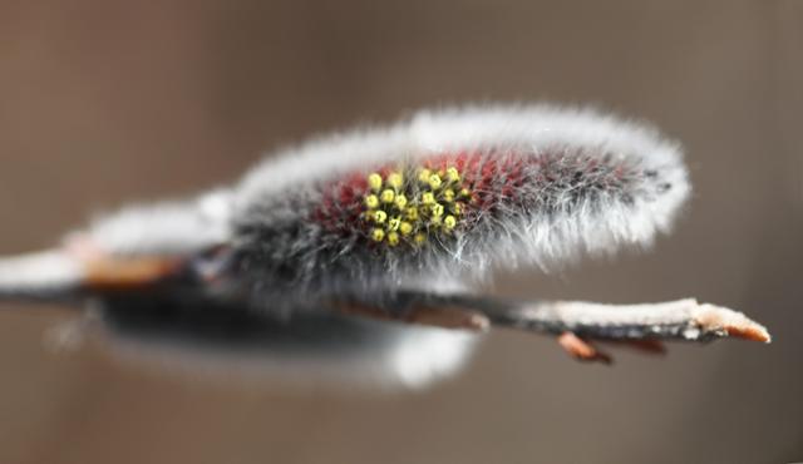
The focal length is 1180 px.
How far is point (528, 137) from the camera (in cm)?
7.4
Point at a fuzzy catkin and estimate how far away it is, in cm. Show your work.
Location: (498, 220)
Opposite edges: (235, 231), (683, 167)
Size in the image = sqrt((683 - 235)**2 + (231 - 167)**2) = 453 px
Actual size ~ 2.9 cm
Depth = focal length * actual size / size in the image = 1180 * 2.9 / 453 = 7.6 cm
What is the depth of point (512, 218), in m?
0.072
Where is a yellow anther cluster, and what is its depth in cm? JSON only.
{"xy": [414, 205], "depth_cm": 7.3}
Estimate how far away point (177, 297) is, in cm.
9.8
